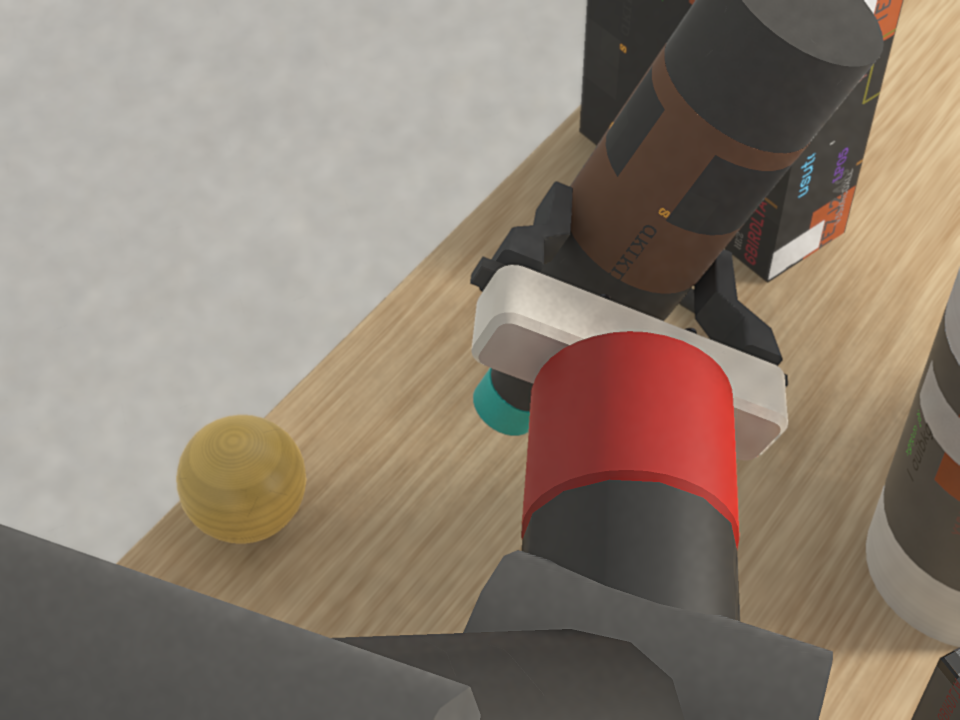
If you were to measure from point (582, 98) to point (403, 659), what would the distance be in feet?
1.88

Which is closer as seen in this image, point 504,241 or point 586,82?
point 504,241

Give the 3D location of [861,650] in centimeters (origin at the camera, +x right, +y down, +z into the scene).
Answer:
(16.2, 12.4, 65.2)

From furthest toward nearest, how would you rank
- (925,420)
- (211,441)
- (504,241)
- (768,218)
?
(768,218), (211,441), (925,420), (504,241)

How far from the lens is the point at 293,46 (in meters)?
2.09

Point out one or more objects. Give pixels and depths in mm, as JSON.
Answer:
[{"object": "bottle", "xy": [698, 155], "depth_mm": 513}]

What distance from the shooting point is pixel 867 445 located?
2.362 feet

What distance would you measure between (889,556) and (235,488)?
27.9 cm

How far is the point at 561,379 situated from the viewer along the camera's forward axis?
495mm

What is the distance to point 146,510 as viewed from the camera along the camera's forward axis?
5.293 ft

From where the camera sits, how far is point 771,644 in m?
0.41

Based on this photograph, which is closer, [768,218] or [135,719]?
[135,719]

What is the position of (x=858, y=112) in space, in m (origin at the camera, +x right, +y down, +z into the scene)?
(0.181, -0.118, 0.731)

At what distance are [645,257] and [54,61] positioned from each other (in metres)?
1.70

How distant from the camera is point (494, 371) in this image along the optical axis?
63.8 centimetres

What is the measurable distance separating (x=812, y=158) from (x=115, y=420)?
1.12m

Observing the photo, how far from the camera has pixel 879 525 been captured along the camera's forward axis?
25.89 inches

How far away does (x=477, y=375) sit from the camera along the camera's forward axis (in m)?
0.75
